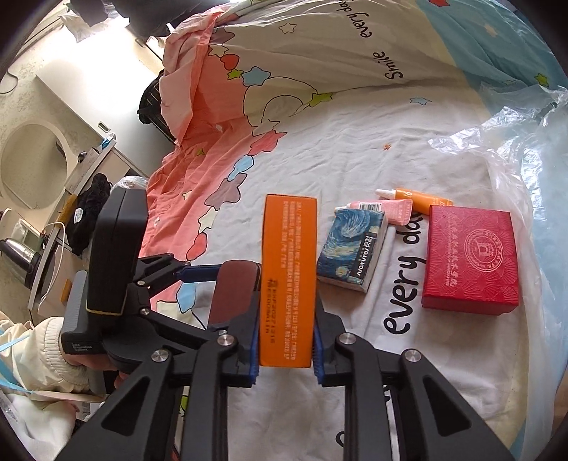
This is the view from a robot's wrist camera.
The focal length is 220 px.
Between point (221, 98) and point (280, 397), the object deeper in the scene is point (221, 98).
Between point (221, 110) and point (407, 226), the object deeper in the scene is point (221, 110).
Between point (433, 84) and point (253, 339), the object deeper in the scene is point (433, 84).
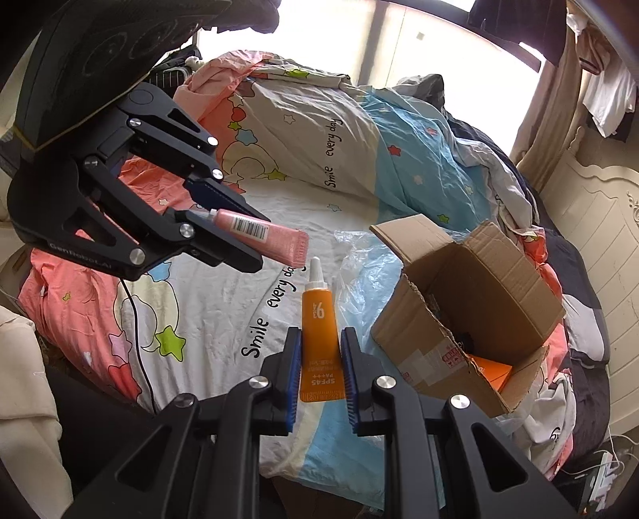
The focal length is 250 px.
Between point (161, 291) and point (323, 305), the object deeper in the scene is point (161, 291).
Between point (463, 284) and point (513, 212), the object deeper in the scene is point (513, 212).
